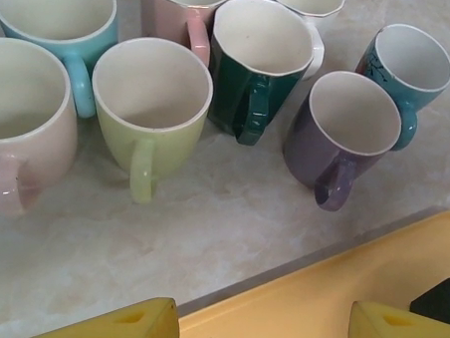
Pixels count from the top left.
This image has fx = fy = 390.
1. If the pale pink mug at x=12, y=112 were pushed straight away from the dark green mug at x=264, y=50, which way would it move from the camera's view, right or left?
Left.
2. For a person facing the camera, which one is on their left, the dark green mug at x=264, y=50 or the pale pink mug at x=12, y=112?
The dark green mug.
